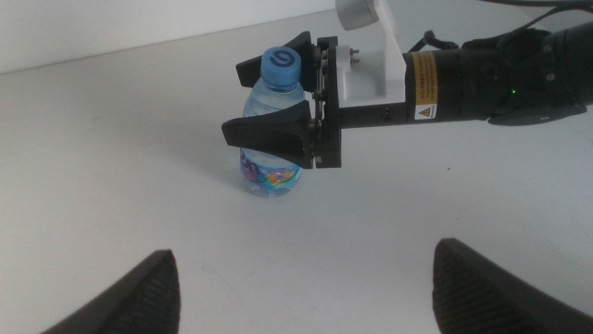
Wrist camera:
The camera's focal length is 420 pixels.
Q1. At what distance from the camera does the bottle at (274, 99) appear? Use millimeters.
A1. The depth is 341 millimeters.

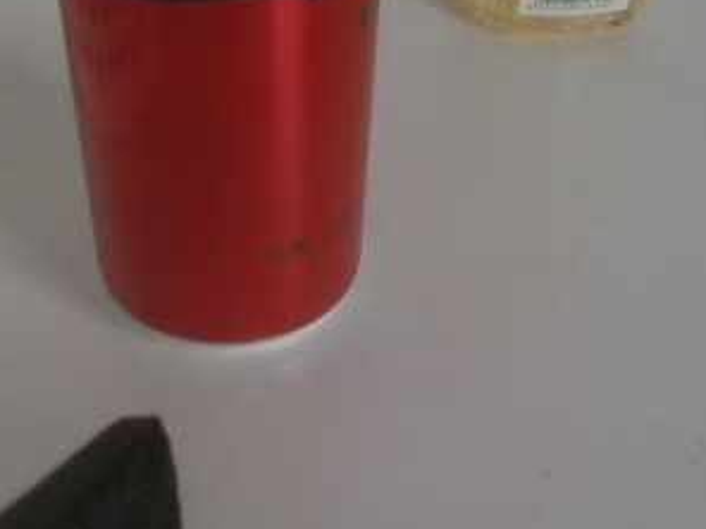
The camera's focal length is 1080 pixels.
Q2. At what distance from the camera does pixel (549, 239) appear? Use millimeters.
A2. The depth is 265 millimeters.

